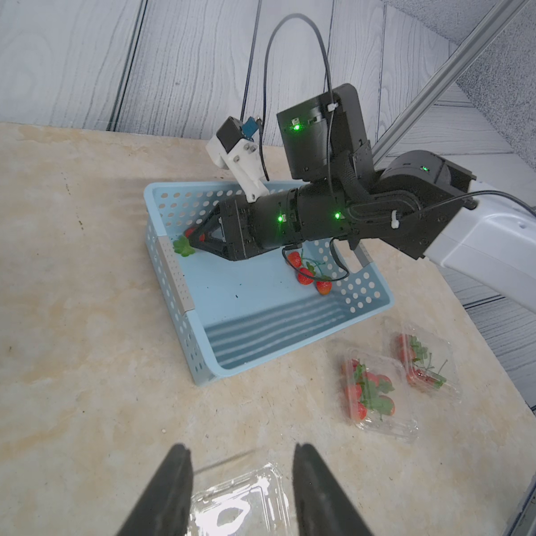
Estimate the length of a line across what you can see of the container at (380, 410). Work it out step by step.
Physical span ≈ 10.2 cm
Edge pixels: (369, 430), (390, 358)
Apparent span = sqrt((390 - 369)^2 + (430 - 358)^2) = 75 px
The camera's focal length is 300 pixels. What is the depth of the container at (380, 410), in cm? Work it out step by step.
Depth = focal length * physical span / apparent span = 300 * 10.2 / 75 = 40.8 cm
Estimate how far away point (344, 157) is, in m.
0.257
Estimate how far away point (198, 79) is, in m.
0.454
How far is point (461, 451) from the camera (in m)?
0.451
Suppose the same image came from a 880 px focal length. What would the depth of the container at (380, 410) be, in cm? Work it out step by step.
Depth = focal length * physical span / apparent span = 880 * 10.2 / 75 = 119.7 cm
